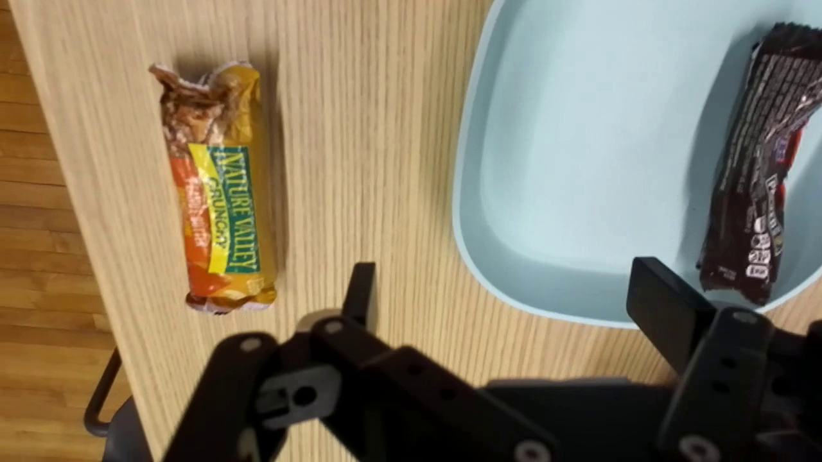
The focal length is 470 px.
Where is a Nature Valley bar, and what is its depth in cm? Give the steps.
Location: (218, 205)
Edges: (205, 75), (242, 306)
Apparent size = sqrt((242 - 205)^2 + (306 - 75)^2) = 234 px
Actual size: about 11.4 cm
Depth = focal length * actual size / apparent size = 470 * 11.4 / 234 = 22.9 cm
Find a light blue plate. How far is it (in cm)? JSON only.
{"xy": [578, 161], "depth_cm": 22.8}
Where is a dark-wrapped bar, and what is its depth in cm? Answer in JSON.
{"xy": [751, 179], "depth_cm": 19.9}
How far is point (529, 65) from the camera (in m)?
0.207
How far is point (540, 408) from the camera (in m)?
0.086
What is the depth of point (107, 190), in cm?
23.9
